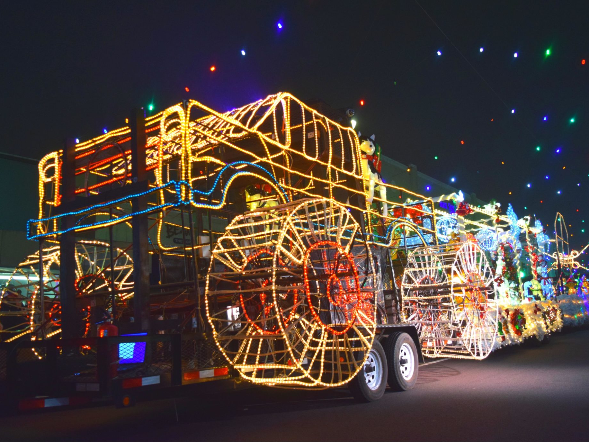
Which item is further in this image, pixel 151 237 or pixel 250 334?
pixel 151 237

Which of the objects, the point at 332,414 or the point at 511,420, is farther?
the point at 332,414

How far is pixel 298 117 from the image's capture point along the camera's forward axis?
8.74m

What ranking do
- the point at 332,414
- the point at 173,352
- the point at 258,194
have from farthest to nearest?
the point at 258,194
the point at 332,414
the point at 173,352

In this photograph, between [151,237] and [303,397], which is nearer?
[303,397]

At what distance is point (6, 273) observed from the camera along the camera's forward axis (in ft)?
51.7

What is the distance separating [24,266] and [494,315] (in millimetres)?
10052

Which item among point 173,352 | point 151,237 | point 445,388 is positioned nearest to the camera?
point 173,352

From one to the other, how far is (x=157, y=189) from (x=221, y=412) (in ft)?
11.9

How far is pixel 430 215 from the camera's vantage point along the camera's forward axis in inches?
466

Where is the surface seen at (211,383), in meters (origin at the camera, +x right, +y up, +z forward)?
(-0.92, -1.80, 5.63)

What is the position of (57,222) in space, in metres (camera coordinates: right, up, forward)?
(-3.62, -0.02, 7.81)

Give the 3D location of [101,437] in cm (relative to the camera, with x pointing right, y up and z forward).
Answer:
(-224, -250, 591)

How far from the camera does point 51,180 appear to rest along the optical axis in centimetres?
775

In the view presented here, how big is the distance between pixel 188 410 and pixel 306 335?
7.41ft

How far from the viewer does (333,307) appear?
7.07 m

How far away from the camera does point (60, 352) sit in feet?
19.2

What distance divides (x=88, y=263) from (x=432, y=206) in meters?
7.96

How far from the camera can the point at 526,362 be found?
10.9 metres

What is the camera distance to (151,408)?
8007 mm

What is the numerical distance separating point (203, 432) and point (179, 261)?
3511mm

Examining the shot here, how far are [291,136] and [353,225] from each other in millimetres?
2222

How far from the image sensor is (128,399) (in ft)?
15.5
